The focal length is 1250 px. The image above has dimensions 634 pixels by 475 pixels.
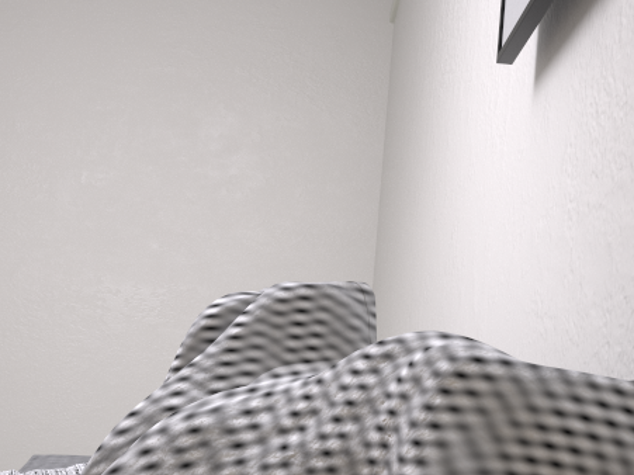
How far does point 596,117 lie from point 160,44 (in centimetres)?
572

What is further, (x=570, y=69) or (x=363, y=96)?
(x=363, y=96)

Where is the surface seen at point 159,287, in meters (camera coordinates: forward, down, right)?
(7.02, 0.28, -0.89)

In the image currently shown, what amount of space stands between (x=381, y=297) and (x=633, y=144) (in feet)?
15.3

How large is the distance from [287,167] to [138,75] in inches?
39.2

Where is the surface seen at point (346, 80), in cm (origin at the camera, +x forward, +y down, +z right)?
(719, -89, 17)

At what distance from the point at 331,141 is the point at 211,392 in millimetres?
6202

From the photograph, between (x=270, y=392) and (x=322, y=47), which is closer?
(x=270, y=392)

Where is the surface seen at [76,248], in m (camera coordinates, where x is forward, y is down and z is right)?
(7.04, 0.06, -1.35)

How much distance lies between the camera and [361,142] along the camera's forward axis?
281 inches

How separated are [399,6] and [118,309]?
227cm

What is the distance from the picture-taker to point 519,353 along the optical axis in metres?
2.11

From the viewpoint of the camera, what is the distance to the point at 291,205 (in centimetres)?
709

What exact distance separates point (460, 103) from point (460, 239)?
0.46 metres

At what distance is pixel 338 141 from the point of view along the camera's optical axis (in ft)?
23.4

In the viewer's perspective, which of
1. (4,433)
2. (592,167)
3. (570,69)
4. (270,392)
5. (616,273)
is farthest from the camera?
(4,433)

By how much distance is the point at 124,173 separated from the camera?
23.3ft

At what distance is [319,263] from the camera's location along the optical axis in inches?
278

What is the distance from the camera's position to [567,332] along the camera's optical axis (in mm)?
1748

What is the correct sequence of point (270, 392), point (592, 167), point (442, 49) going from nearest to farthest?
point (270, 392), point (592, 167), point (442, 49)

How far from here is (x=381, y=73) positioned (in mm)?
7201

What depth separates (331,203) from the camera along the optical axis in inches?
279

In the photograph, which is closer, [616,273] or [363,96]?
[616,273]
